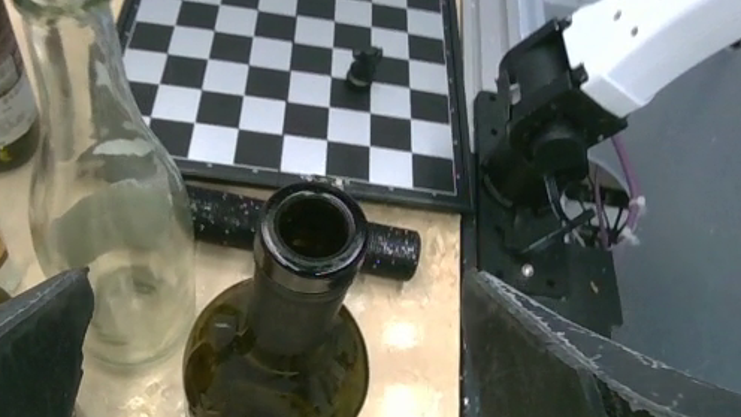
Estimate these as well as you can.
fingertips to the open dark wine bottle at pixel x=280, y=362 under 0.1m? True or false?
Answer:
true
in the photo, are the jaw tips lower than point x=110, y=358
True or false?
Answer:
false
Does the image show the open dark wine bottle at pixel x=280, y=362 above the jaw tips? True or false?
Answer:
false
